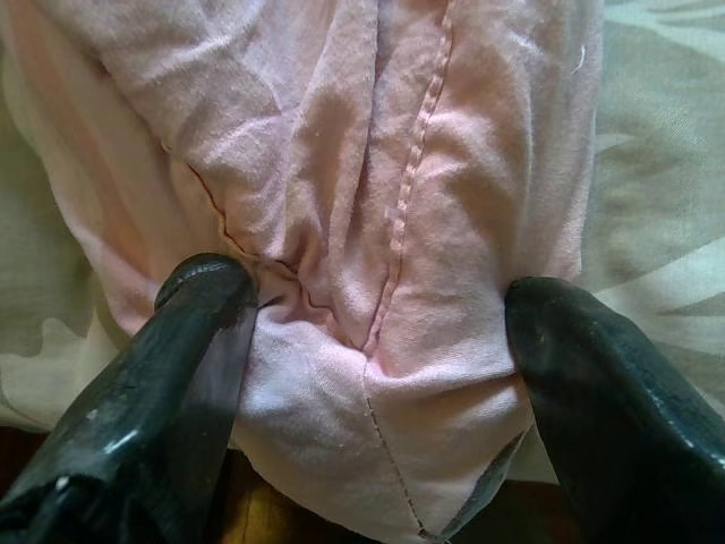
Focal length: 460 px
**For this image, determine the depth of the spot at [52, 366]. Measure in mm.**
131 millimeters.

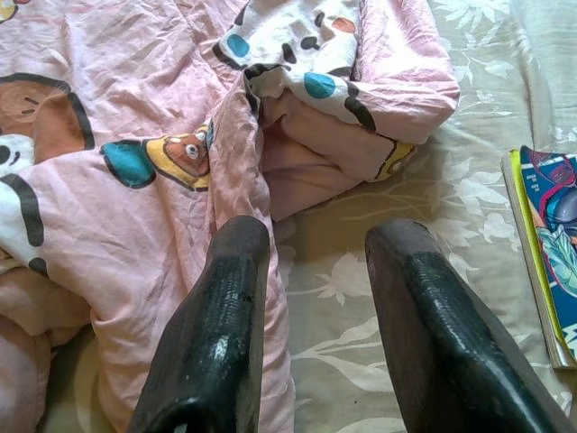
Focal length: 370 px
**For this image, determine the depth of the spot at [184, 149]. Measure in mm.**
301 millimeters.

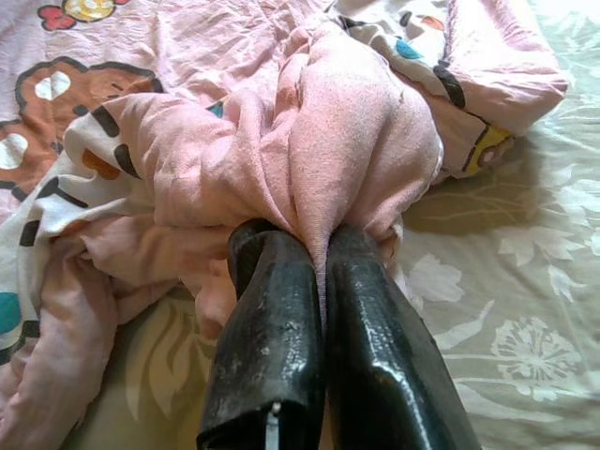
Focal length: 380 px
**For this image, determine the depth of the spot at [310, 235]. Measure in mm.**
79 millimeters.

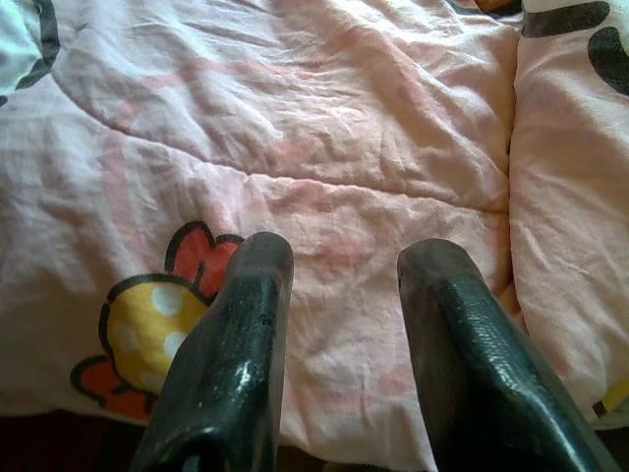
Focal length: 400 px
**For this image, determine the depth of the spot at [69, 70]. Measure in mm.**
206 millimeters.

